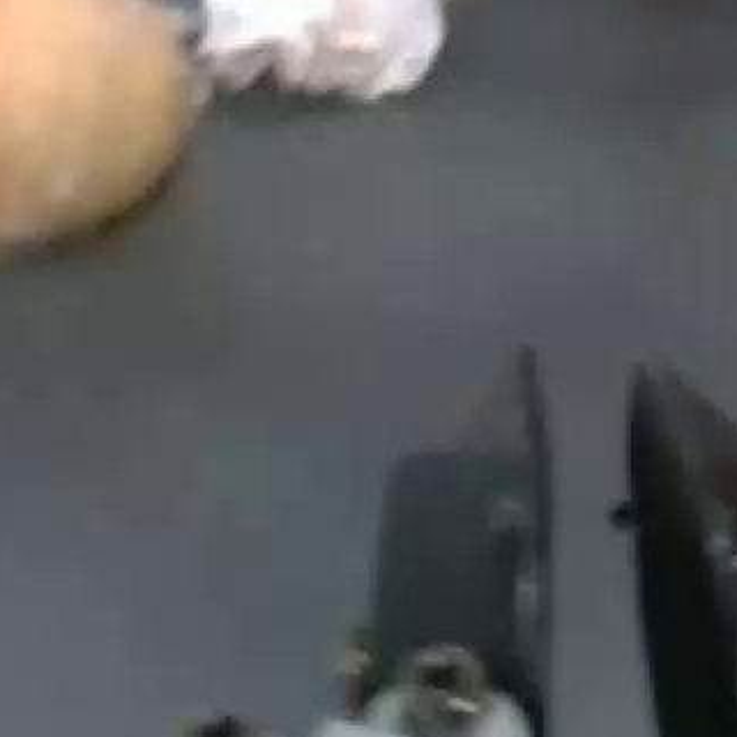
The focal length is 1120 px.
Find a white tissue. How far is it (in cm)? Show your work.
Location: (351, 28)
Edges: (202, 4), (442, 14)
Size in the image = sqrt((442 - 202)^2 + (14 - 4)^2) = 240 px
Actual size: about 7.9 cm
Distance from the camera = focal length * actual size / size in the image = 1120 * 7.9 / 240 = 36.9 cm
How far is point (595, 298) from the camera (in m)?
0.307
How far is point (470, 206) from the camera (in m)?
0.339
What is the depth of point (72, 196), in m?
0.308
